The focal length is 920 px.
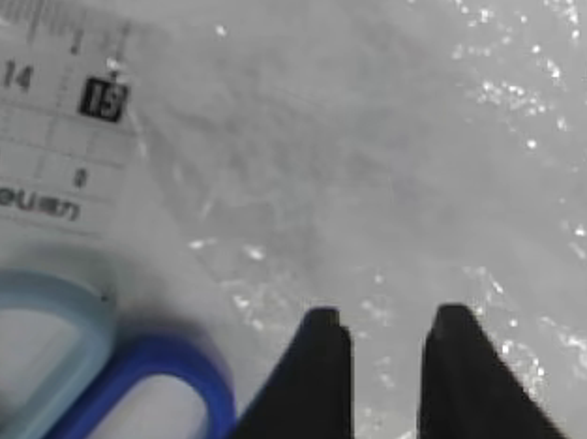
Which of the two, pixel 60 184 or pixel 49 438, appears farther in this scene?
pixel 49 438

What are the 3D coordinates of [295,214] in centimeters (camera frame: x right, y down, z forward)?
(0.0, -0.1, 14.0)

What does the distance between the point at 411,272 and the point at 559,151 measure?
0.030 metres

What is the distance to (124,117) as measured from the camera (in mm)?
116

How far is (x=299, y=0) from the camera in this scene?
12.6 cm

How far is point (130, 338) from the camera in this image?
0.145 metres

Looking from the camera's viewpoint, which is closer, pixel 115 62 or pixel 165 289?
pixel 115 62

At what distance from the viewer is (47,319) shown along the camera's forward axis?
142mm

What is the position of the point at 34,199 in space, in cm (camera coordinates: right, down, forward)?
(-3.2, -0.3, 12.0)

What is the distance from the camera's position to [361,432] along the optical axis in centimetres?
15.9

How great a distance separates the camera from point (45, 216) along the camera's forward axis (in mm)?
121

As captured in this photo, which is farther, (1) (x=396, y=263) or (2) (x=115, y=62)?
(1) (x=396, y=263)

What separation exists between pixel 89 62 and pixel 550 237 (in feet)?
0.255

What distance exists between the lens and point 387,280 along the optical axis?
0.147m

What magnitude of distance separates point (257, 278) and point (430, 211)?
0.029 metres

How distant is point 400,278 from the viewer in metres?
0.147

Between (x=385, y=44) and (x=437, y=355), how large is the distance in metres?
0.049

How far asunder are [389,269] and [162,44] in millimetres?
50

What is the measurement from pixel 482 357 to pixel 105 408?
66 millimetres

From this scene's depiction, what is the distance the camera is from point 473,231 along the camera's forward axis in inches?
5.72

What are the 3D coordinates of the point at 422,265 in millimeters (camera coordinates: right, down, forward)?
(21, 7, 147)
